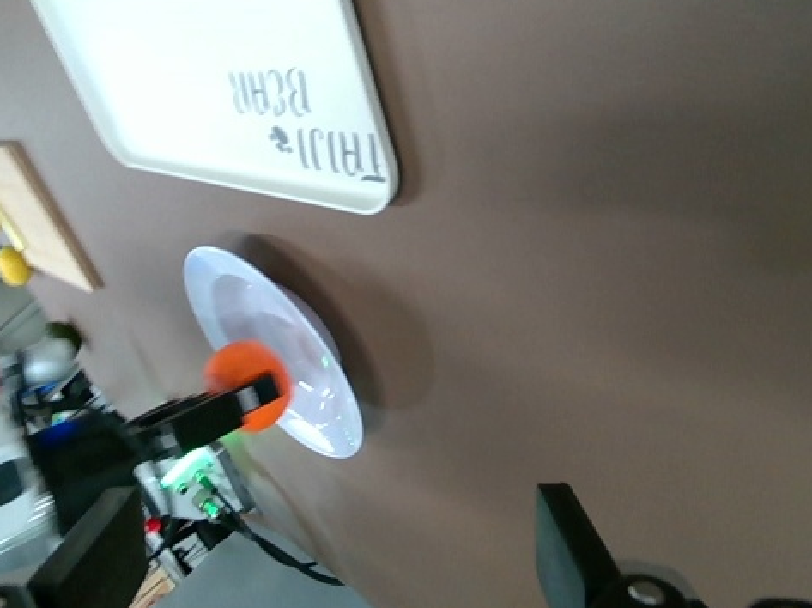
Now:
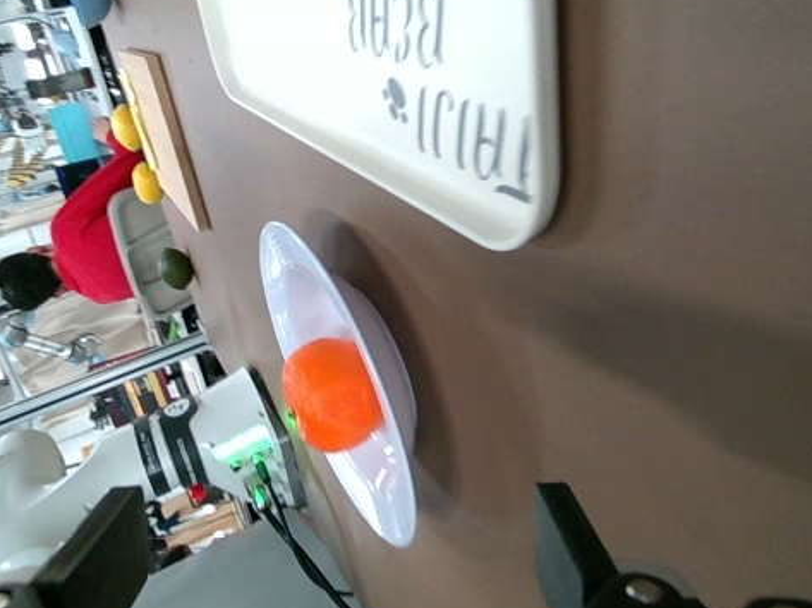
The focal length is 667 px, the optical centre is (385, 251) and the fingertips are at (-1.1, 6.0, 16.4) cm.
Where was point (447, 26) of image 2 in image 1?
[309, 90]
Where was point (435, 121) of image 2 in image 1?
[312, 147]
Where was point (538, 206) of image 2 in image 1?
[389, 181]
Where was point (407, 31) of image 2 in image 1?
[281, 96]
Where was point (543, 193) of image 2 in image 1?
[390, 172]
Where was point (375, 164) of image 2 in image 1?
[272, 183]
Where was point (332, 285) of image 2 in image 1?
[262, 277]
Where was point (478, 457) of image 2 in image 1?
[392, 365]
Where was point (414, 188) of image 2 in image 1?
[305, 191]
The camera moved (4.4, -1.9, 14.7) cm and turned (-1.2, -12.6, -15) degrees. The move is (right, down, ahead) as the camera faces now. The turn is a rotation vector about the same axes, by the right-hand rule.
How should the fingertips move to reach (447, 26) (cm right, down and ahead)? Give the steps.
Match in image 1: (309, 90)
Lens distortion: small
Without the rotation = (309, 90) rotated by (1.2, 12.6, 15) degrees = (501, 79)
Disparity in x = 501 - 447 = 54 px
Pixels from centre = 501 - 385 = 116 px
Depth = (focal length · move right - pixels from centre · move ahead) / disparity = (667 · 4.4 - 116 · 14.7) / 54 = (2934.8 - 1705.2) / 54 = 1229.6 / 54 = 22.8 cm
Right of the camera = (x - centre x) · depth / focal length = (447 - 385) · 22.8 / 667 = 2.1 cm
Down from the camera = (y - centre y) · depth / focal length = (26 - 251) · 22.8 / 667 = -7.7 cm
Offset = (right, down, depth) - fingertips = (2.1, -7.7, 22.8) - (-1.1, 6.0, 16.4) = (3.2, -13.7, 6.4) cm
Between the fingers? no
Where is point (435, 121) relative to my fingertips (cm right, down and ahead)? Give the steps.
Match in image 1: (312, 147)
Lens distortion: small
Without the rotation = (312, 147) rotated by (1.2, 12.6, 15) degrees = (489, 136)
Disparity in x = 489 - 435 = 54 px
Pixels from centre = 489 - 385 = 104 px
Depth = (focal length · move right - pixels from centre · move ahead) / disparity = (667 · 4.4 - 104 · 14.7) / 54 = (2934.8 - 1528.8) / 54 = 1406 / 54 = 26.0 cm
Right of the camera = (x - centre x) · depth / focal length = (435 - 385) · 26.0 / 667 = 1.9 cm
Down from the camera = (y - centre y) · depth / focal length = (121 - 251) · 26.0 / 667 = -5.1 cm
Offset = (right, down, depth) - fingertips = (1.9, -5.1, 26.0) - (-1.1, 6.0, 16.4) = (3.0, -11.1, 9.6) cm
Between the fingers? no
